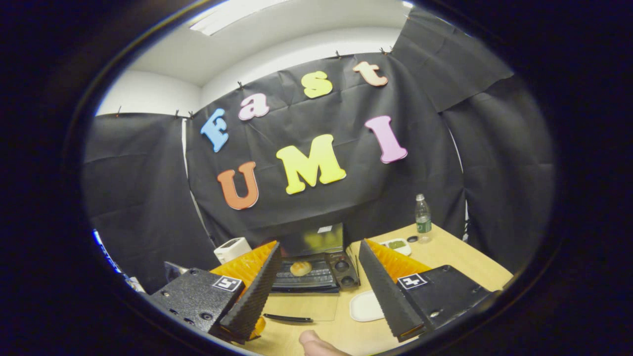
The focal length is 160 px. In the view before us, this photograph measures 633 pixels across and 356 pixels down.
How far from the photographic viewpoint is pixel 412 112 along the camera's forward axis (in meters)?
0.77

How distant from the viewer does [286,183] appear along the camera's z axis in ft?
2.91

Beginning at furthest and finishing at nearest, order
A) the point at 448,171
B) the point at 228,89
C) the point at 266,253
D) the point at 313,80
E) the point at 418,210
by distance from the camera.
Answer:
1. the point at 228,89
2. the point at 313,80
3. the point at 448,171
4. the point at 418,210
5. the point at 266,253

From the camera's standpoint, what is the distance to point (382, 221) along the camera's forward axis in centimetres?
80.1

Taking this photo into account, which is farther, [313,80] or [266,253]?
[313,80]

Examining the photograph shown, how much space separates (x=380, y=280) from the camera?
8.0cm

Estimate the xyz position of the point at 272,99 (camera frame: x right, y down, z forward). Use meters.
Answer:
(-0.312, -0.634, 0.893)

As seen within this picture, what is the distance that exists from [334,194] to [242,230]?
0.66m

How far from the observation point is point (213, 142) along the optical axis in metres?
0.92

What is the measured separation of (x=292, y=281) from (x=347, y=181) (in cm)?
61.6

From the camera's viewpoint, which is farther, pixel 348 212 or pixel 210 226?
pixel 210 226

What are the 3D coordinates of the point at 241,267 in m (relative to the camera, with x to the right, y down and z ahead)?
(-0.056, 0.071, 0.088)

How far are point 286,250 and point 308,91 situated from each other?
100.7 centimetres

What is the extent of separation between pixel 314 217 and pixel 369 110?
0.79 metres

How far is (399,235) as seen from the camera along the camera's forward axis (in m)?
0.62

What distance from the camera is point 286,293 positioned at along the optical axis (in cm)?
39.8

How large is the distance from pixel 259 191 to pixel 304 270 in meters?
0.59

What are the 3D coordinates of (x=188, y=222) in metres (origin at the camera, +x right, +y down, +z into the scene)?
(-0.943, 0.336, 0.808)

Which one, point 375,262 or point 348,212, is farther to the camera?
point 348,212

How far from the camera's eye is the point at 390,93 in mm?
772

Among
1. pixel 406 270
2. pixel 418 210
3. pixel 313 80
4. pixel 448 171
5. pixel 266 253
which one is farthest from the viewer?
pixel 313 80

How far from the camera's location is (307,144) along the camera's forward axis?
2.880ft

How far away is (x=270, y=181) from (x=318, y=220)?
1.228 feet
